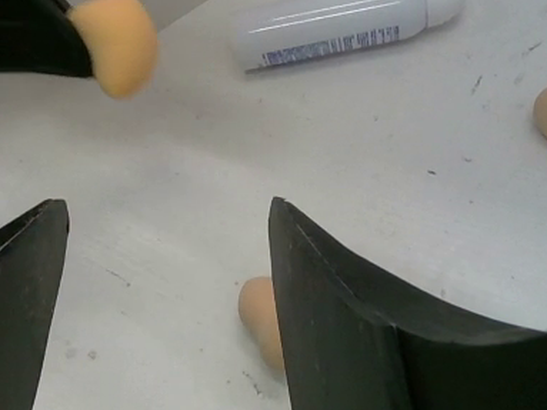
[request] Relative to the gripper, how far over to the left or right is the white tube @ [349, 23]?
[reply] Maybe 11.0 cm to the right.
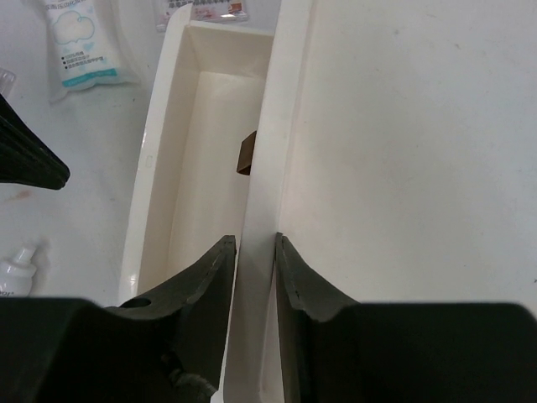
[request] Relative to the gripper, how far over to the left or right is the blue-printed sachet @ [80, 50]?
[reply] Maybe 20.9 cm to the left.
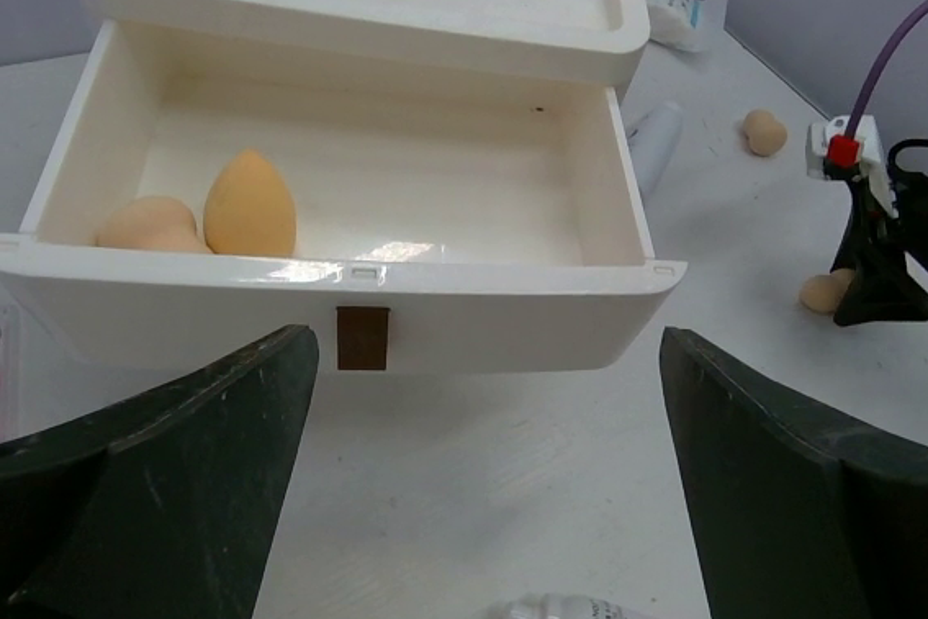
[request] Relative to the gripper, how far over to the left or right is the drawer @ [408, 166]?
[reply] Maybe 5.2 cm to the left.
